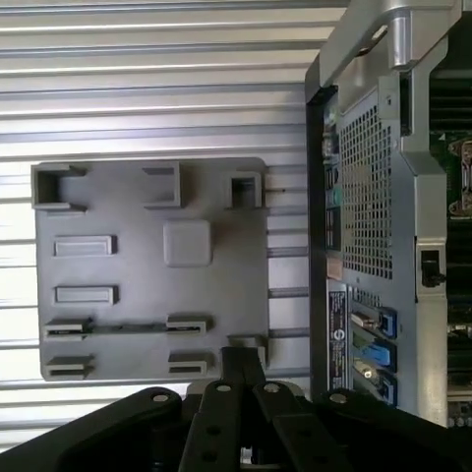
Query: I need the width of the grey fixture plate. (in centimeters) Roughly is fine.
Result: 22 centimeters.
Query: Tell me the distance between the camera and the grey fixture plate. (in centimeters) Roughly is fine.
Result: 36 centimeters.
